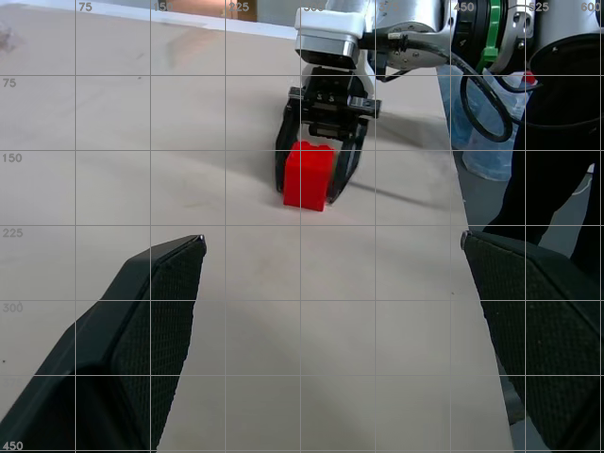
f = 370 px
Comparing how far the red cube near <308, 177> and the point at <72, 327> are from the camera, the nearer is the point at <72, 327>.
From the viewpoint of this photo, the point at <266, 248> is 245 millimetres away.
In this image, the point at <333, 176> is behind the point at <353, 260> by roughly 48 millimetres.
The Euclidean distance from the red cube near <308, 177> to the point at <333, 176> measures 35 millimetres.
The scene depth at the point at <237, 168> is 312 millimetres.
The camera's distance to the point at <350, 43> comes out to 244 millimetres.
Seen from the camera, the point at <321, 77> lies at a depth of 297 millimetres.
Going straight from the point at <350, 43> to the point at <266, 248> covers 146 millimetres.
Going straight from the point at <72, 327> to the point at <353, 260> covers 194 millimetres.
